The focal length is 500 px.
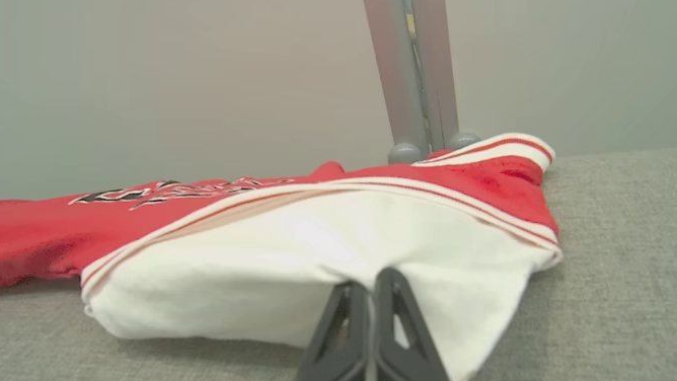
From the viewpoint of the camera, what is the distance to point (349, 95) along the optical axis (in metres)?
0.542

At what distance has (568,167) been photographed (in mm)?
235

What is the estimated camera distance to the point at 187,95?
586 millimetres

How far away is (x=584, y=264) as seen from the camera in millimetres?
169

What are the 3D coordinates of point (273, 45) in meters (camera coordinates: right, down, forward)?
(-0.066, -0.147, 0.533)

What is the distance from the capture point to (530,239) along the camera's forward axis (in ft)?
0.502

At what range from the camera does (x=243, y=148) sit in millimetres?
605

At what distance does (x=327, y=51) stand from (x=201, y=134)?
18.9 cm

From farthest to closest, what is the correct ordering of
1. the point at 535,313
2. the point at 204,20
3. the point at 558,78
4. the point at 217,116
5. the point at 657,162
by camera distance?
the point at 217,116
the point at 204,20
the point at 558,78
the point at 657,162
the point at 535,313

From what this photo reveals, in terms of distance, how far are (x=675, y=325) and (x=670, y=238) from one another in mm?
47

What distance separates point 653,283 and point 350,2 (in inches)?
16.07

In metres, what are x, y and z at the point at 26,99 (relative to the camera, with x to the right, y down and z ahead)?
(-0.387, -0.111, 0.642)

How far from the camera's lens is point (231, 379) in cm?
15.6

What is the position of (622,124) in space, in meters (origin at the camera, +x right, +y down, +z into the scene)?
(0.277, -0.064, 0.489)

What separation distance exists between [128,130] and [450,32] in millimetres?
396

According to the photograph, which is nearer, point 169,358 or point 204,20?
point 169,358

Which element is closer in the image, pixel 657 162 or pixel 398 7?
pixel 657 162

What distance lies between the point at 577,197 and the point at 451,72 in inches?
12.56

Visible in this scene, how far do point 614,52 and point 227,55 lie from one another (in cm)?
37.8

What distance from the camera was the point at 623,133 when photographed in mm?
493

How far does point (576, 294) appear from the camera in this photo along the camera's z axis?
0.156 meters

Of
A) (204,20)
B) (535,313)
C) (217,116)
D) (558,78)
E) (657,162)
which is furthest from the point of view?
(217,116)

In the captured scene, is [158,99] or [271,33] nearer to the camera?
[271,33]
